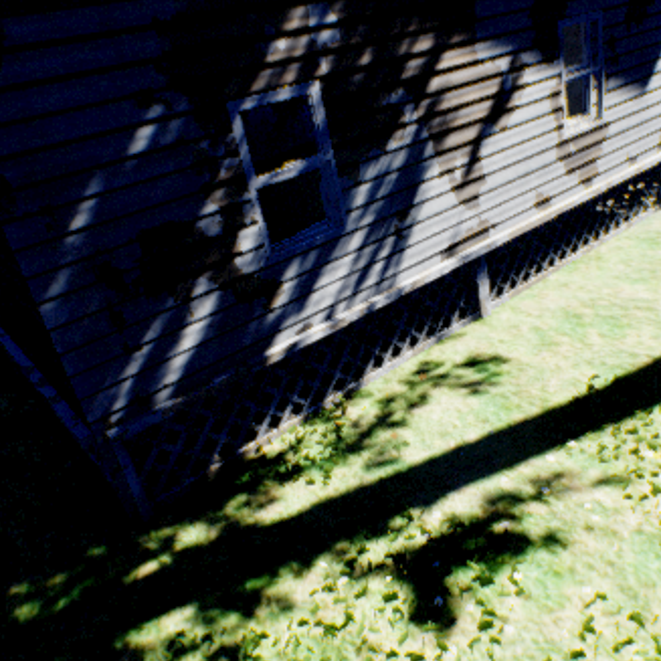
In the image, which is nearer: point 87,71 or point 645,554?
point 645,554

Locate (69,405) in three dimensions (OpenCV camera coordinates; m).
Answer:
(-2.49, 0.71, 6.66)

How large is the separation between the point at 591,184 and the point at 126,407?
7.37 m

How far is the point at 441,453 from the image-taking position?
6.47 meters

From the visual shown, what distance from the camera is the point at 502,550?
5214 millimetres

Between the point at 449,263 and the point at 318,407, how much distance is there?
241cm

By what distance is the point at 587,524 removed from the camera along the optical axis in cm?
523

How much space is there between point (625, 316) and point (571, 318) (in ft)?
2.25

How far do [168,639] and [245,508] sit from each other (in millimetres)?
1413

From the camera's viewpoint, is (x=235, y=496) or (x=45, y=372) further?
(x=45, y=372)

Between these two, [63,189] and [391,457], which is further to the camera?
[391,457]

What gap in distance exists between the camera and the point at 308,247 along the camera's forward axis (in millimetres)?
6879

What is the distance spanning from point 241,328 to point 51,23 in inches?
121

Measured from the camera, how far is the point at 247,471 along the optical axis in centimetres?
695

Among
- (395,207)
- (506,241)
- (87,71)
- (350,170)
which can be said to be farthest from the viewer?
(506,241)

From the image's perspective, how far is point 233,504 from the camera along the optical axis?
6546 millimetres

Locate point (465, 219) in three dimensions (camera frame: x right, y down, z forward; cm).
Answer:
(177, -145, 813)

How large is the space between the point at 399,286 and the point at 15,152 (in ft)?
13.7

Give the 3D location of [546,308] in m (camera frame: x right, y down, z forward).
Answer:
(3.02, -0.32, 8.68)

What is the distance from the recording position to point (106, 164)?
18.2 feet

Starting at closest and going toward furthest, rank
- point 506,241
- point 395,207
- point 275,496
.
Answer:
1. point 275,496
2. point 395,207
3. point 506,241

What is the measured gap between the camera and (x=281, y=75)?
20.4ft

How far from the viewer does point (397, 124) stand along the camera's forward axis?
713cm
